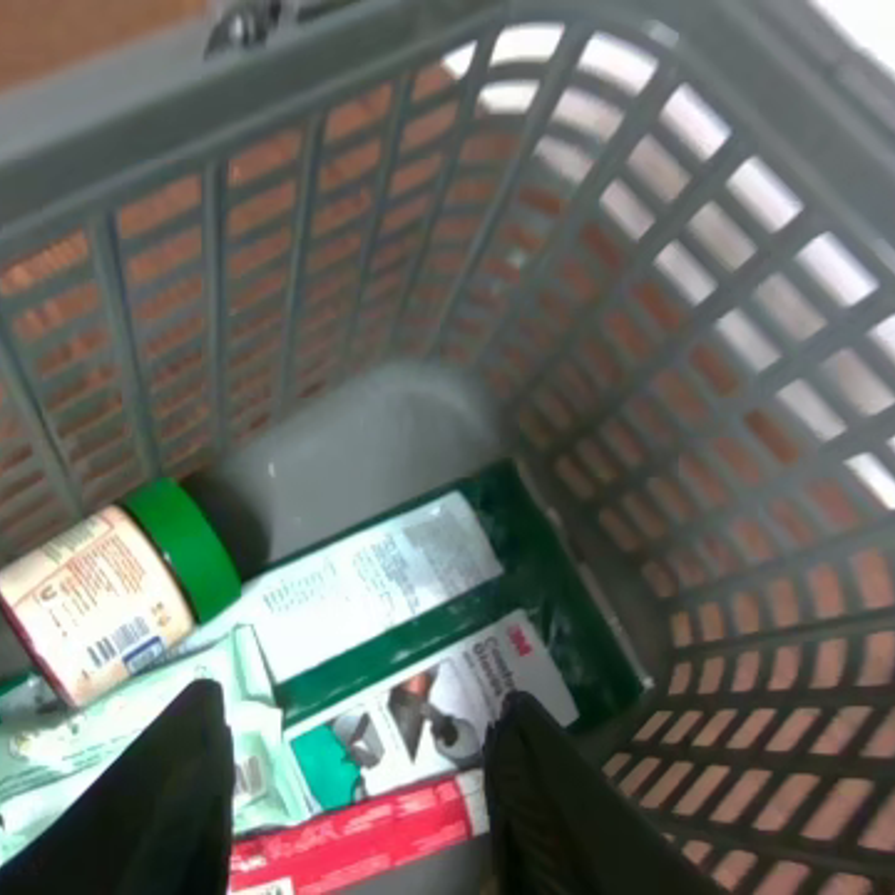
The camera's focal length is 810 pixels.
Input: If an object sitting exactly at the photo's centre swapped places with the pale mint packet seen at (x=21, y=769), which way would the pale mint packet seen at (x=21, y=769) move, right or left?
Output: Right.
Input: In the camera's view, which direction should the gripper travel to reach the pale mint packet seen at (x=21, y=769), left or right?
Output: Left.
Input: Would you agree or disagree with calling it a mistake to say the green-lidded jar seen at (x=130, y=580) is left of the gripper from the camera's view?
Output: Disagree.
